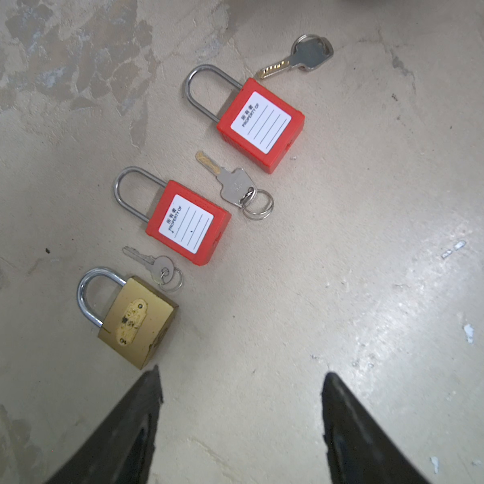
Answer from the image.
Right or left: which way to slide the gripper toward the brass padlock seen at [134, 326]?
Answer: Left for the brass padlock seen at [134, 326].
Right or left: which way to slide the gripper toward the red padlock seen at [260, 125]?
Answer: Right for the red padlock seen at [260, 125].
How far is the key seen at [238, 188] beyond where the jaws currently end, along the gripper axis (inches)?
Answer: Roughly 4.9 inches.
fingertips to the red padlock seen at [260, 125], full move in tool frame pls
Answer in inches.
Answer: Measured from the fingertips in the gripper frame, the red padlock seen at [260, 125] lies 0.6 inches to the right, 2.7 inches up and 4.9 inches forward.
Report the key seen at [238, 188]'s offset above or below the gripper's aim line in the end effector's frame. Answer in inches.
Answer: In gripper coordinates, the vertical correction needed to align with the key seen at [238, 188] is 1.1 inches up.
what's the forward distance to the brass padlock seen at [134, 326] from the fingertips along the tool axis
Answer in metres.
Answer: The brass padlock seen at [134, 326]: 0.079 metres.
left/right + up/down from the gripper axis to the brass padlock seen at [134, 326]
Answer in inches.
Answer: Move the gripper 2.8 inches to the left and 1.9 inches down.
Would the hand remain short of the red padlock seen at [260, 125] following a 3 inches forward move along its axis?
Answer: Yes
